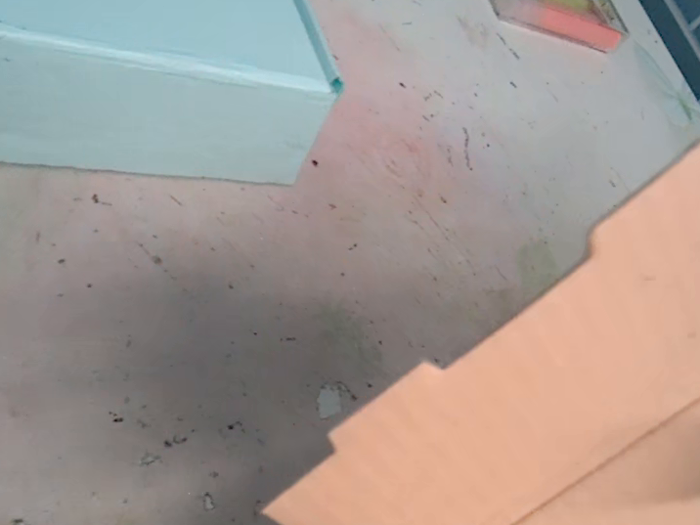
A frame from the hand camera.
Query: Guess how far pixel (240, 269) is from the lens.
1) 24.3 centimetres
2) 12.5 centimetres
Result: 1)
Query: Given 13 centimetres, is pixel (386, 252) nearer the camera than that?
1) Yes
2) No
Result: 2)
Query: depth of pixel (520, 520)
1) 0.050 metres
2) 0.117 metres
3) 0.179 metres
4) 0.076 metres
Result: 2)
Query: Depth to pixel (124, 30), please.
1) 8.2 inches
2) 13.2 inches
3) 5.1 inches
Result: 1)
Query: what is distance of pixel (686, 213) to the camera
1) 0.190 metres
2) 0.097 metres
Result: 2)
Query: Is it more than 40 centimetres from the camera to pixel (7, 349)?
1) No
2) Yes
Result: 1)
